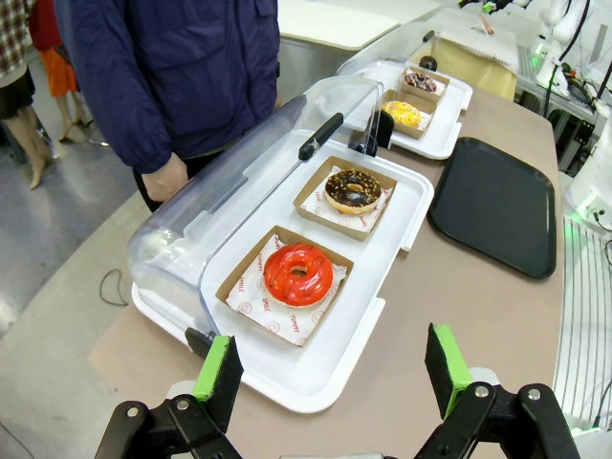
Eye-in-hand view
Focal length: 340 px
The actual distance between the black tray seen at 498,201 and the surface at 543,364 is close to 0.337 m.
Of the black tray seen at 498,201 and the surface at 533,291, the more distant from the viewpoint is the black tray seen at 498,201.
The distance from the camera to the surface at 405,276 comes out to 0.501 m.
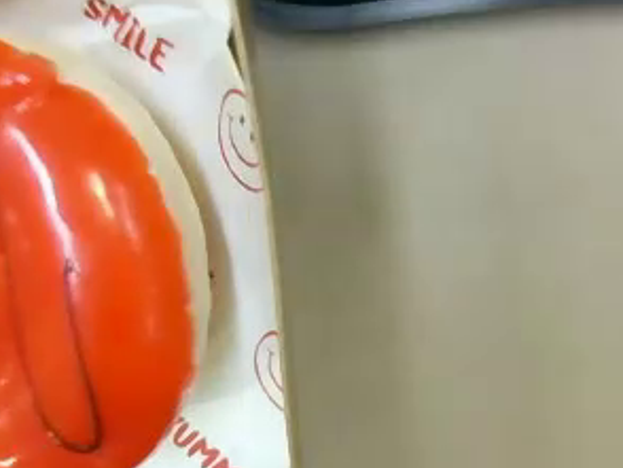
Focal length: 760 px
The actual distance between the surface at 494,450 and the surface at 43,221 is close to 0.175 m.
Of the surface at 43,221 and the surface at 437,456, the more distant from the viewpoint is the surface at 437,456.
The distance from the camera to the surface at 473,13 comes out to 0.237 m.
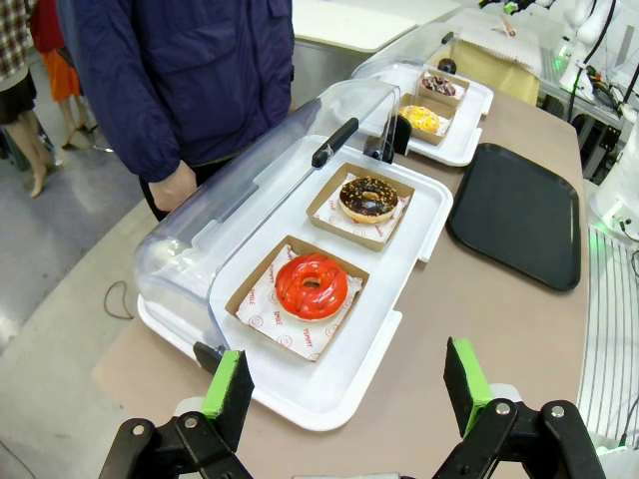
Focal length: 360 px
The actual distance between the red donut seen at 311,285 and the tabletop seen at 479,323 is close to 0.242 m.
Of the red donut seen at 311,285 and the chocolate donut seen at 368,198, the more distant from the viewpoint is the chocolate donut.
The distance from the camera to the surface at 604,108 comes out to 1.464 m.
